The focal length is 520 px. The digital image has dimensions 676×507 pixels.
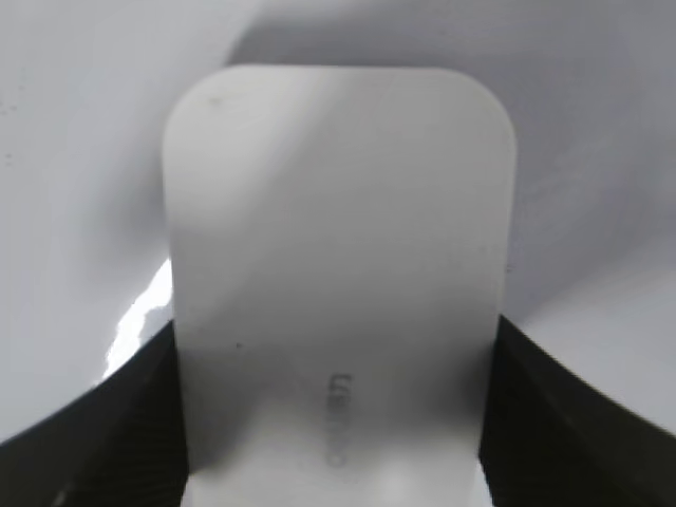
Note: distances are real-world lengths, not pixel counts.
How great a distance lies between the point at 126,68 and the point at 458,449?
11.4 cm

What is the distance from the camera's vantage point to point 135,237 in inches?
5.46

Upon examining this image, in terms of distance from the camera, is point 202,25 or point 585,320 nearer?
point 202,25

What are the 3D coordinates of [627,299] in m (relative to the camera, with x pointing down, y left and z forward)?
(0.018, -0.079, 0.143)

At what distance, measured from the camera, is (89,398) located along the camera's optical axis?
82 millimetres

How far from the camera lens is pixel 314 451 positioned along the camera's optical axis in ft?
0.36

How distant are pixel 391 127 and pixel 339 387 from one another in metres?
0.05

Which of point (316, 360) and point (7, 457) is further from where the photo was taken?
point (316, 360)

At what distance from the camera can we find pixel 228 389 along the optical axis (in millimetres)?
105

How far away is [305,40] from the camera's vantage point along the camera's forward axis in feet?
0.40

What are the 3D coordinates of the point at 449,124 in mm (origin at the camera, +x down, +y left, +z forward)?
(-20, -19, 93)

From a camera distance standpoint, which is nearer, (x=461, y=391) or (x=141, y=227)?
(x=461, y=391)

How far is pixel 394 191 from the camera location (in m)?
0.10

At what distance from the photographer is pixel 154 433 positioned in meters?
0.09

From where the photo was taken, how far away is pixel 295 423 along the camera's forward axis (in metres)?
0.11

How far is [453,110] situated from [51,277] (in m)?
0.12

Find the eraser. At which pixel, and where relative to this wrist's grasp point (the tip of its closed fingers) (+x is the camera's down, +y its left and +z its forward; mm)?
(338, 265), offset (-19, -1, -22)

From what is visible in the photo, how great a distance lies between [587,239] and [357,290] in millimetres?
72
